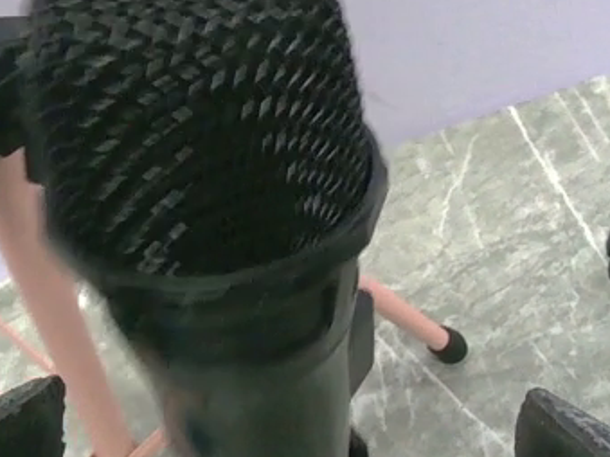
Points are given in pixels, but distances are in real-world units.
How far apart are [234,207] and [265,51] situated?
0.063 feet

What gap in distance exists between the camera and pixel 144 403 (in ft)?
1.489

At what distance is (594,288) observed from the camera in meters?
0.508

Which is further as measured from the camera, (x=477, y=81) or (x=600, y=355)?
(x=477, y=81)

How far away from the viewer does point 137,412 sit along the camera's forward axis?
1.474ft

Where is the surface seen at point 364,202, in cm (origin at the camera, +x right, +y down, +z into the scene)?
(0.8, -0.3, 11.0)

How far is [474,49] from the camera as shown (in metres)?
0.602

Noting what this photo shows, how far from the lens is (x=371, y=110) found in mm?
595

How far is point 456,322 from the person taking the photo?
0.490 metres

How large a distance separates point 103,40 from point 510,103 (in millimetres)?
602

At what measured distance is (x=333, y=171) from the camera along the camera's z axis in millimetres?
104

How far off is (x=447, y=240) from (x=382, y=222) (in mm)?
48

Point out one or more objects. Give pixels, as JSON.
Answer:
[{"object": "black microphone", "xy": [252, 340]}]

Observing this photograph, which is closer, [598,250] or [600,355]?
[600,355]

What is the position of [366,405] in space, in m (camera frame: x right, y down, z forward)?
(0.036, 0.104, 0.449)

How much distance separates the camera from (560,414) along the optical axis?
12.1 centimetres

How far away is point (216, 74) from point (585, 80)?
0.648 meters

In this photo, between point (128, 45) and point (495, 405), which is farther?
point (495, 405)
